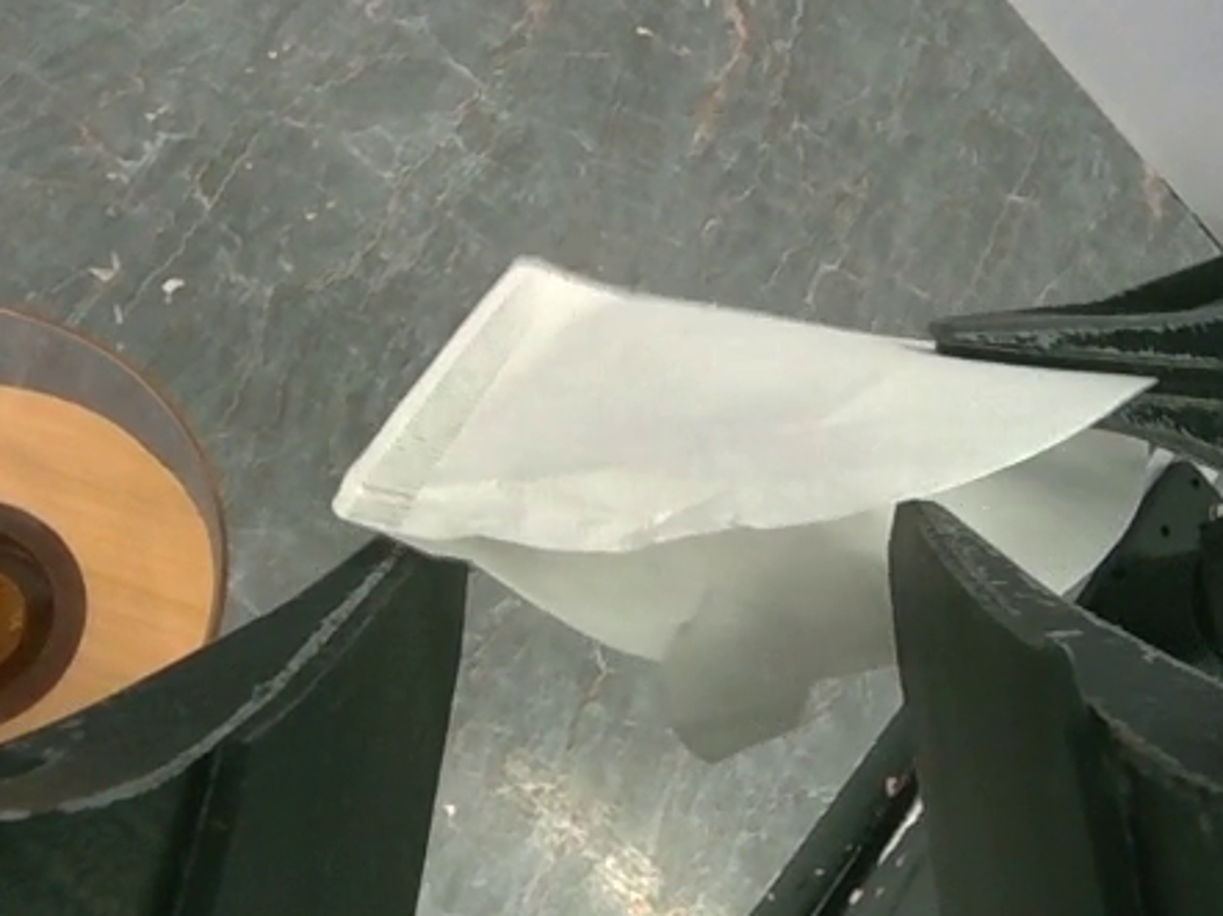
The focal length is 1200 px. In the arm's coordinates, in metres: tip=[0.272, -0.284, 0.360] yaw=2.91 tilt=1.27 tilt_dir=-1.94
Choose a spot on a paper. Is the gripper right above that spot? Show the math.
Paper: at (651, 455)
Going straight down, the gripper lands at: (677, 525)
Offset right in the picture ≈ -0.004 m
Offset up in the picture ≈ 0.008 m
Picture right, in the arm's axes = (cos(yaw), sin(yaw)) = (cos(2.91), sin(2.91)) = (-0.973, 0.230)
Picture up, in the arm's axes = (-sin(yaw), cos(yaw)) = (-0.230, -0.973)
Move = offset right × picture right + offset up × picture up = -0.004 × (-0.973, 0.230) + 0.008 × (-0.230, -0.973) = (0.002, -0.009) m
New position = tip + move = (0.272, -0.284) + (0.002, -0.009) = (0.274, -0.293) m
Distance to move = √(0.002² + (-0.009)²) = 0.009 m
Lined up (within 0.02 m)? 0.009 < 0.02, so yes
